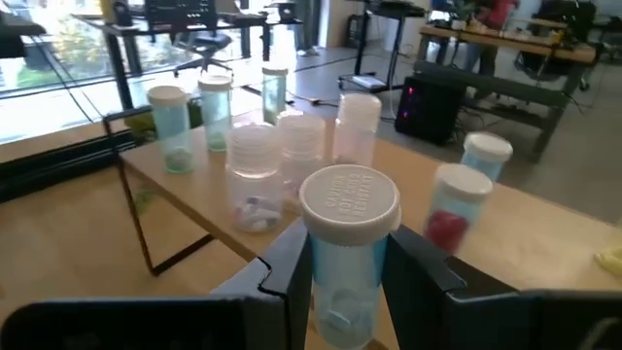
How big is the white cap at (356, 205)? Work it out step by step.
Actual size ≈ 2.6 cm
Edge pixels: (301, 205), (398, 205)
Apparent size = 398 - 301 = 97 px
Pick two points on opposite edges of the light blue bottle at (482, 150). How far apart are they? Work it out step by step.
Actual size ≈ 2.5 cm
Edge pixels: (465, 141), (504, 163)
Apparent size = √((504 - 465)² + (163 - 141)²) = 45 px
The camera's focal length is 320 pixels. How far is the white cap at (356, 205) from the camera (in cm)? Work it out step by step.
Distance = focal length · actual size / apparent size = 320 · 2.6 / 97 = 8.6 cm
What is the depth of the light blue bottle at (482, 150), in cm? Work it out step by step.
Distance = focal length · actual size / apparent size = 320 · 2.5 / 45 = 17.8 cm
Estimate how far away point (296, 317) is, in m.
0.071
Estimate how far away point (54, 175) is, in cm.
45.0
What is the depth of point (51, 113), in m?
2.505
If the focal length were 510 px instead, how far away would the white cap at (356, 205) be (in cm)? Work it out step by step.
Distance = focal length · actual size / apparent size = 510 · 2.6 / 97 = 13.7 cm
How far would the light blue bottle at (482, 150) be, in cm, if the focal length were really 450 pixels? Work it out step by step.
Distance = focal length · actual size / apparent size = 450 · 2.5 / 45 = 25.0 cm
